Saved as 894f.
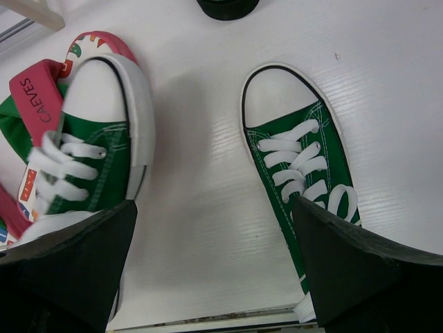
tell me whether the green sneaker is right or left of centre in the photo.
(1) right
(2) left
1

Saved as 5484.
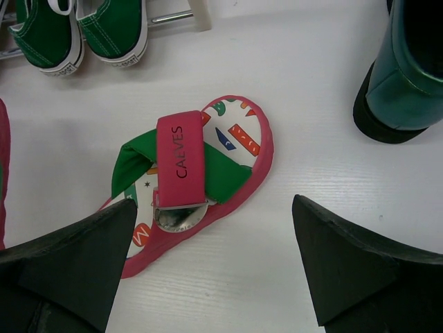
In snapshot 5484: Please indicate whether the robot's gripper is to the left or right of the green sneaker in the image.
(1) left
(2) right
2

